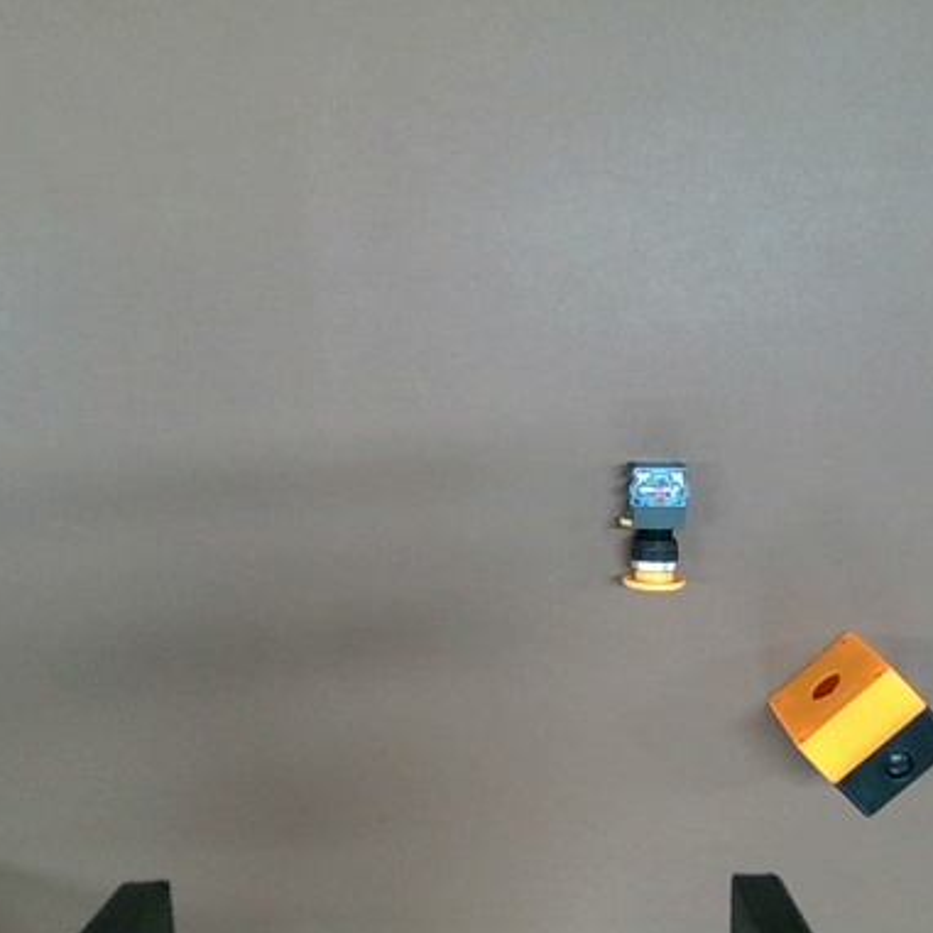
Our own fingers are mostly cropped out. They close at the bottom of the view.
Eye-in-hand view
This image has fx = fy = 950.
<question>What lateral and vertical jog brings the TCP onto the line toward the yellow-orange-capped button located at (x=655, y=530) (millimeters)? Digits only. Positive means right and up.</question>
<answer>[+100, +23]</answer>
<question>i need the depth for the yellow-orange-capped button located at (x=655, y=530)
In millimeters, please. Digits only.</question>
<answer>578</answer>
